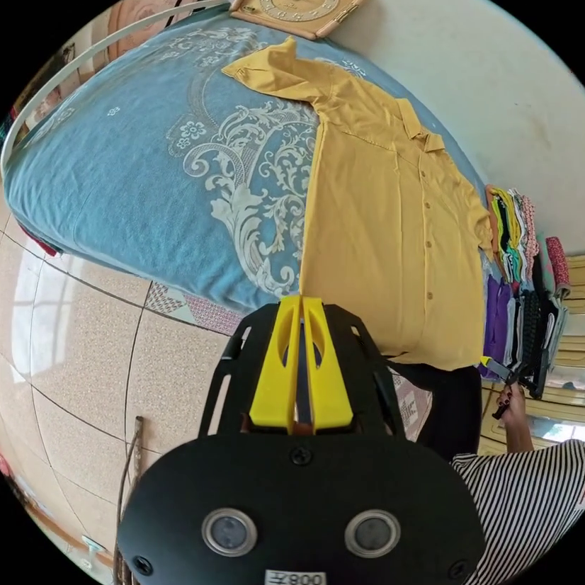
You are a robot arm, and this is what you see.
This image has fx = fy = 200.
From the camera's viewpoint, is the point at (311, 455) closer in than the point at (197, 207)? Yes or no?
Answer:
yes
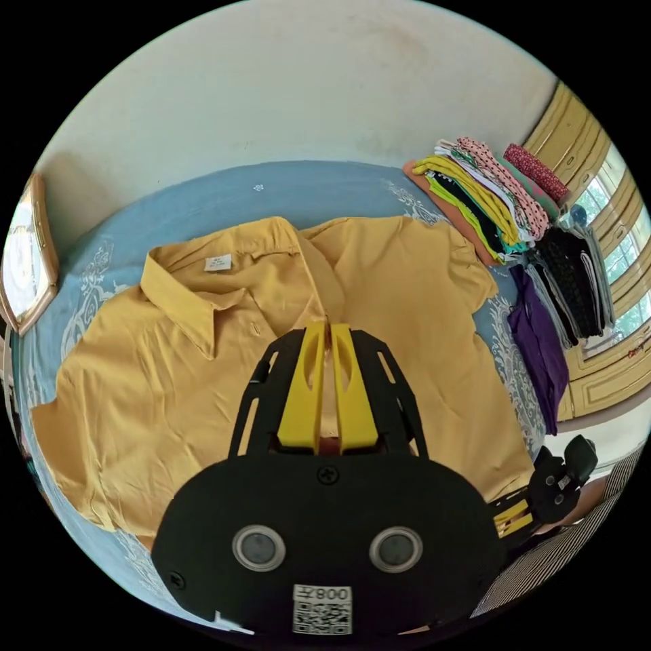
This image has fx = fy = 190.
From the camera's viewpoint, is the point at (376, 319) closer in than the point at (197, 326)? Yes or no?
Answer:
no
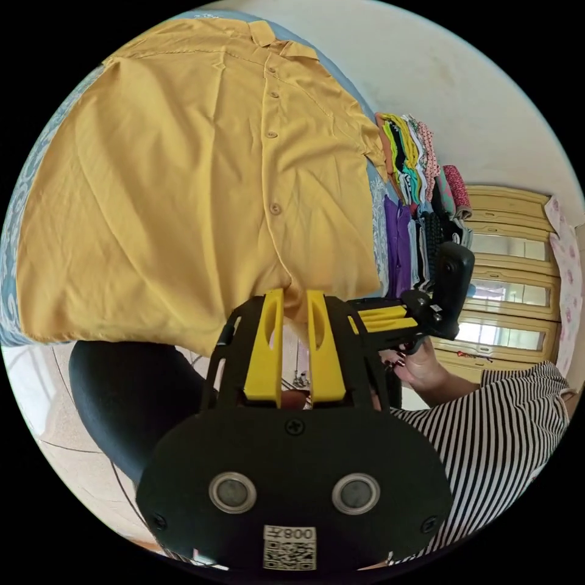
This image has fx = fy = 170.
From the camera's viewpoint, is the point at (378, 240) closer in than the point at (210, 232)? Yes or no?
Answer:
no
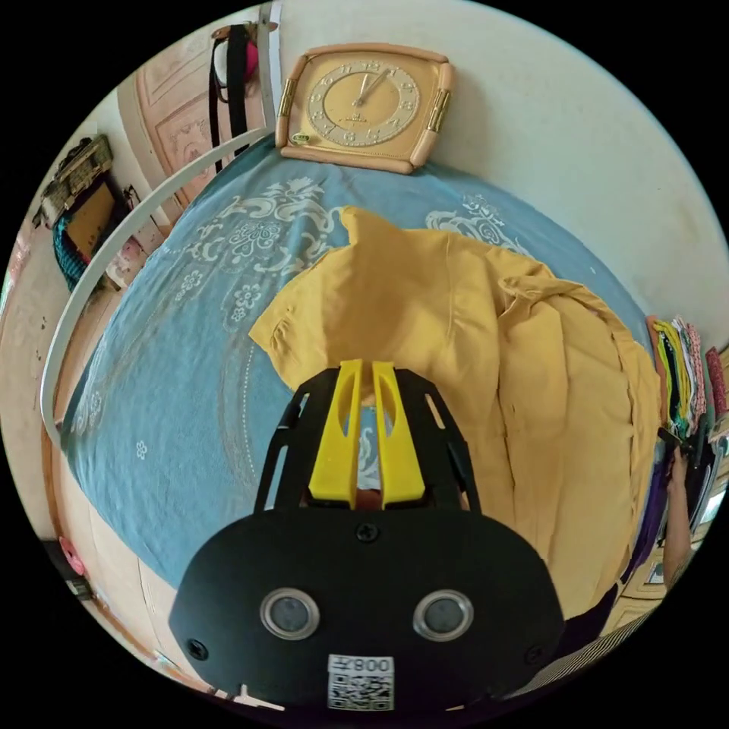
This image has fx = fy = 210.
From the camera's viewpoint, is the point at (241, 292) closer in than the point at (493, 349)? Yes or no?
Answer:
no
